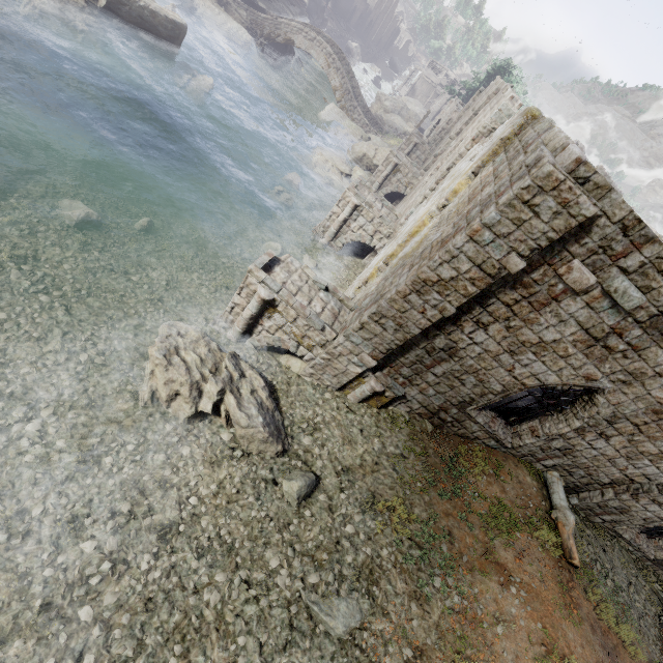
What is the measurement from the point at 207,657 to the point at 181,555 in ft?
5.84

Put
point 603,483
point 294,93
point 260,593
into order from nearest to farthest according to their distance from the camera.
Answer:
point 260,593
point 603,483
point 294,93

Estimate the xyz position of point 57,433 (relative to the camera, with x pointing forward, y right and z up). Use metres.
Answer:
(7.57, -6.25, -2.33)

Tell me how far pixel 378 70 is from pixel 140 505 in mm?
95896

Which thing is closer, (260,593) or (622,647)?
(260,593)

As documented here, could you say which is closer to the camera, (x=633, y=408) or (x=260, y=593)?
(x=260, y=593)

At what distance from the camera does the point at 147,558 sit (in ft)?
22.1

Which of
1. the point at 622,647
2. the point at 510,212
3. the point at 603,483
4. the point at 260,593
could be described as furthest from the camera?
the point at 603,483

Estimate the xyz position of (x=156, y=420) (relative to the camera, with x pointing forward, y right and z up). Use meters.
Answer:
(8.67, -4.57, -2.32)

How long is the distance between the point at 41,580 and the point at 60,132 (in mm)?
16924

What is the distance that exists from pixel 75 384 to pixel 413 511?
9.46m

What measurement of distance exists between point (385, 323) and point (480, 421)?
4.61 meters

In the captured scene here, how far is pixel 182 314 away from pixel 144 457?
5026mm

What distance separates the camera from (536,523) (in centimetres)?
916

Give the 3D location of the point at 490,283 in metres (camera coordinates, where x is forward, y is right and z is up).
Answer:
(7.45, 3.57, 1.08)

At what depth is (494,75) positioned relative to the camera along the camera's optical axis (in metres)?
46.6

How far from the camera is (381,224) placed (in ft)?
55.9

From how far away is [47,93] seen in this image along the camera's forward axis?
1520 centimetres

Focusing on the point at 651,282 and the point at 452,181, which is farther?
the point at 452,181

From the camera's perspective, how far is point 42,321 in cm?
906

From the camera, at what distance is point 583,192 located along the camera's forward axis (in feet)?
19.5

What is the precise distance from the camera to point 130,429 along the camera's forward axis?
825cm

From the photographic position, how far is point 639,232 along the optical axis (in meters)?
6.26
